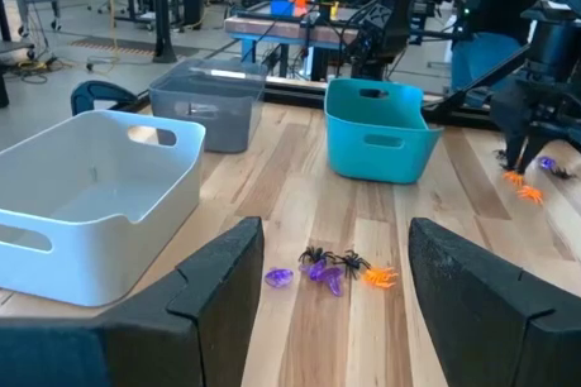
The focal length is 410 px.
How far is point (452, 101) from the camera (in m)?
0.727
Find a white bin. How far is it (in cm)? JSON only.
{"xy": [70, 208], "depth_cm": 40.9}
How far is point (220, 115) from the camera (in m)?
0.520
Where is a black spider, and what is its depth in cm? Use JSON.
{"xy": [352, 261], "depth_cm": 37.2}
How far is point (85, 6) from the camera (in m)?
5.434
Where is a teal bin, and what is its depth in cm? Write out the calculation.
Position in the image: (382, 139)
Endpoints: (328, 125), (438, 137)
Size in pixels = √((438 - 328)² + (137 - 125)²) = 111 px
Physical size ≈ 12.7 cm
Distance = focal length · physical size / size in pixels = 410 · 12.7 / 111 = 46.9 cm
